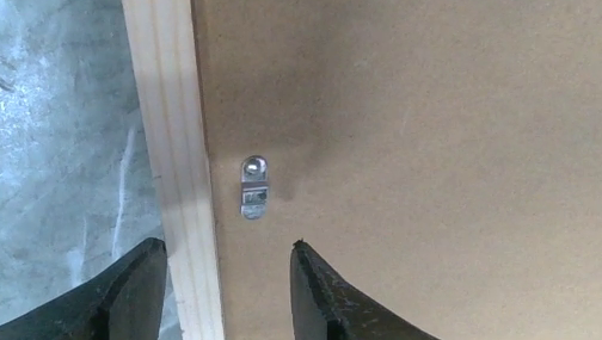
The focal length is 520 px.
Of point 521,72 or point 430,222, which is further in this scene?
point 430,222

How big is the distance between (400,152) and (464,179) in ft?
0.098

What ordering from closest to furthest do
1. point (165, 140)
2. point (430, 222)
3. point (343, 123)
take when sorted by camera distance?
1. point (165, 140)
2. point (343, 123)
3. point (430, 222)

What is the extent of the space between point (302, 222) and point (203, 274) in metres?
0.039

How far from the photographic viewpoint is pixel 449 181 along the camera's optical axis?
0.604 feet

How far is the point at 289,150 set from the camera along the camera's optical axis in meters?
0.159

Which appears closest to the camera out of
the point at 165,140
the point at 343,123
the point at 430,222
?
the point at 165,140

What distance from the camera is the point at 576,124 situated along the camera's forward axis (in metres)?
0.184

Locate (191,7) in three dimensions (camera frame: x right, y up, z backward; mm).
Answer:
(-25, 37, -116)

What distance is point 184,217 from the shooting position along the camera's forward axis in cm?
14.5

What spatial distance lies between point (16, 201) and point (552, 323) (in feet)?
0.802

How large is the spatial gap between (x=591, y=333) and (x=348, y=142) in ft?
0.652

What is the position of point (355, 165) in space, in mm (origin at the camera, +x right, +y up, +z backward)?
(17, 1, -169)

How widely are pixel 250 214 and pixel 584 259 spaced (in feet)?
0.511

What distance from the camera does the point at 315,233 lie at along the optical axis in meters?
0.182

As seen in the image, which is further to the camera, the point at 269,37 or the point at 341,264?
the point at 341,264

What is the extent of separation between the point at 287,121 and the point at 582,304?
189 mm

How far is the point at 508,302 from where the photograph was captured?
0.238 m

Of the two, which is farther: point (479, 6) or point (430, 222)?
point (430, 222)

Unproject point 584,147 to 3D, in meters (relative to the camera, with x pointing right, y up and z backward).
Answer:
(0.099, 0.008, -0.192)

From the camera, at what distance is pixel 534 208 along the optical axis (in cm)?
20.4

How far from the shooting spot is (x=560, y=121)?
0.182m

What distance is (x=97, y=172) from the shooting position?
14.9 centimetres
